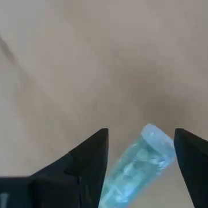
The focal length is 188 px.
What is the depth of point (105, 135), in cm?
9.1
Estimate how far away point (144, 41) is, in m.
0.130
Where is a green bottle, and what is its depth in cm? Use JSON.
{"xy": [137, 164], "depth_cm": 13.2}
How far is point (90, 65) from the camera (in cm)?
13.5
